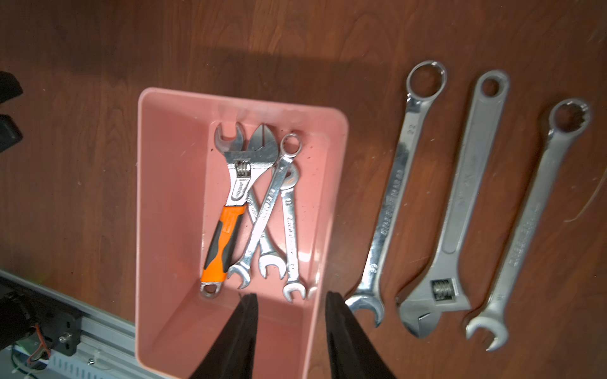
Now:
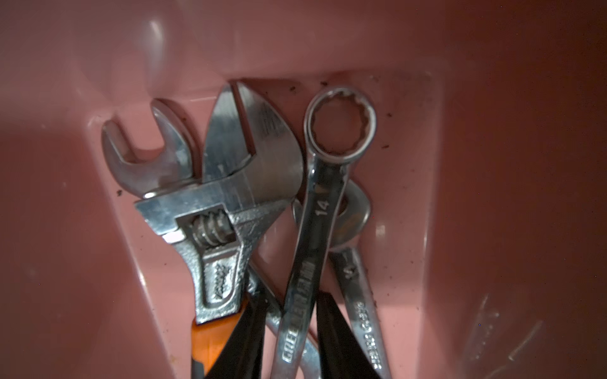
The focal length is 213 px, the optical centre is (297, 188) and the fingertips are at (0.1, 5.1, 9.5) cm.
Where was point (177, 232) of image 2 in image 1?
[233, 164]
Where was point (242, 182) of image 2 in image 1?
[257, 154]
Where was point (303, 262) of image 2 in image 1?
[270, 190]
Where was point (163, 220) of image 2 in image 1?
[230, 159]
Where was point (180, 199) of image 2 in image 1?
[238, 153]
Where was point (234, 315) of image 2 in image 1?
[240, 205]
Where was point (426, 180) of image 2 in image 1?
[321, 173]
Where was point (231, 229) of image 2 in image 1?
[250, 169]
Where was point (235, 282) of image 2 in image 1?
[244, 192]
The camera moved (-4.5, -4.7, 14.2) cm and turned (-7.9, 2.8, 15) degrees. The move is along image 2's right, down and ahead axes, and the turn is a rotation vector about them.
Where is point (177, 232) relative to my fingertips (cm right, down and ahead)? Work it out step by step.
In image 1: (233, 164)
Lens distortion: small, but non-square pixels can throw off triangulation
Depth ~ 8.1 cm
Right of the camera = (x - centre x) * depth / focal length = (177 - 297) * 8.1 / 213 = -4.6 cm
Down from the camera = (y - centre y) * depth / focal length = (232 - 188) * 8.1 / 213 = 1.7 cm
Offset = (right, down, depth) - fingertips = (-4.6, 1.7, 8.1) - (0.1, 5.1, 9.5) = (-4.7, -3.4, -1.4) cm
Would closing now pinch that exact spot? no
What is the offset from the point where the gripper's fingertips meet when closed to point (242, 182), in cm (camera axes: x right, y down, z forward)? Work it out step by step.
In image 1: (257, 154)
Lens distortion: small, but non-square pixels can throw off triangulation
Depth ~ 7.9 cm
Right of the camera = (x - centre x) * depth / focal length = (242 - 297) * 7.9 / 213 = -2.0 cm
Down from the camera = (y - centre y) * depth / focal length = (182 - 188) * 7.9 / 213 = -0.2 cm
Offset = (right, down, depth) - fingertips = (-2.0, -0.2, 7.9) - (0.1, 5.1, 9.5) = (-2.1, -5.3, -1.6) cm
Would closing now pinch that exact spot? no
